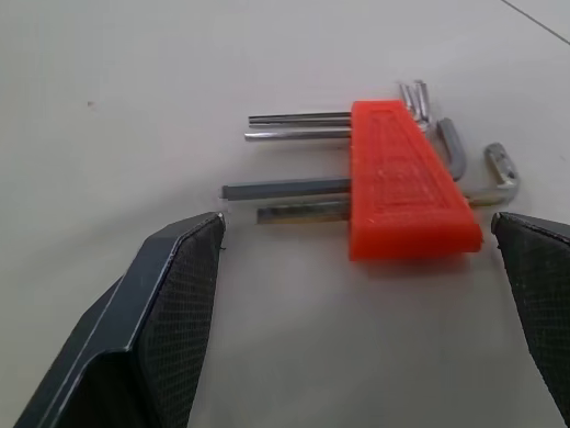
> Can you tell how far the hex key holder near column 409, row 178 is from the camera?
Around 10.2cm
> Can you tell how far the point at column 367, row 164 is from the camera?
Around 10.5cm
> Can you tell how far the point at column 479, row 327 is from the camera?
Around 9.4cm
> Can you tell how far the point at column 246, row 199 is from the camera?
Around 11.2cm
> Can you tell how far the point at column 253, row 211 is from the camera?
Around 11.2cm
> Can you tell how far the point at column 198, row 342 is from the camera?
Around 8.3cm
